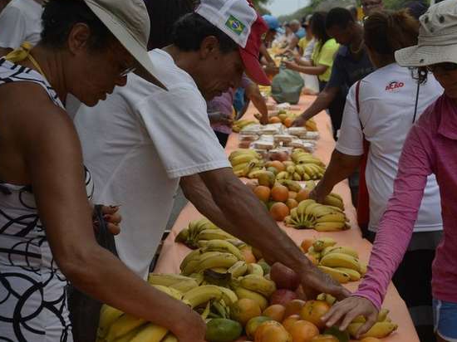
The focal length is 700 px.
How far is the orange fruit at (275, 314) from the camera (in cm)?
256.6
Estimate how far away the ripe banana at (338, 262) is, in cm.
312.9
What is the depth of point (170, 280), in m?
2.59
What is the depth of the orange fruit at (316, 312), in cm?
245.1
